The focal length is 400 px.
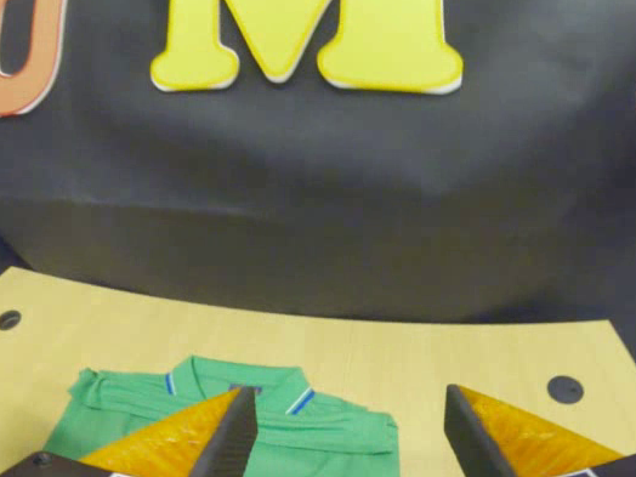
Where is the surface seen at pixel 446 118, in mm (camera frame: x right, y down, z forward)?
(132, -142, 373)

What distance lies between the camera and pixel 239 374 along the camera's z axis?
1.494 ft

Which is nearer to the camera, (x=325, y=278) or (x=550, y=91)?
(x=550, y=91)

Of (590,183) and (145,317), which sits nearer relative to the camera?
(590,183)

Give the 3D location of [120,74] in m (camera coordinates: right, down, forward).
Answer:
(-0.253, -0.230, 0.405)

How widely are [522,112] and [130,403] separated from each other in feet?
1.916

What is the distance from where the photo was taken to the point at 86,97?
1.391 feet

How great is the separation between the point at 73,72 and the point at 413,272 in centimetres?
56.2

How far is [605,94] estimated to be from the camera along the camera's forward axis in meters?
0.310

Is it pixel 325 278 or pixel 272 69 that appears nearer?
pixel 272 69

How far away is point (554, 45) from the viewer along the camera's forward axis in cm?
30.2

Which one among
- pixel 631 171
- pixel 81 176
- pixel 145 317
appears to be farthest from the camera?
pixel 145 317

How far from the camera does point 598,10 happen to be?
0.861ft

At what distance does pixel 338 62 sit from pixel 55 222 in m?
0.511

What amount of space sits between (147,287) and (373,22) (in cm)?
53.5

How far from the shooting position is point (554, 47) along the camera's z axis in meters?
0.303

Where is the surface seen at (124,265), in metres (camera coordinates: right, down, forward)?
(-0.308, 0.049, 0.564)

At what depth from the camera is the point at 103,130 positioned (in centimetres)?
44.3

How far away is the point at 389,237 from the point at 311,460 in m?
0.305

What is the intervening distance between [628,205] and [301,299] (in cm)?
47.3

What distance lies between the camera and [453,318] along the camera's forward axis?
1.776 feet

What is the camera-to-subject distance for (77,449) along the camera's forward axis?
0.313 m

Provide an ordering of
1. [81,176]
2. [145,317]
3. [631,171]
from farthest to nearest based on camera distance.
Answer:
[145,317]
[81,176]
[631,171]
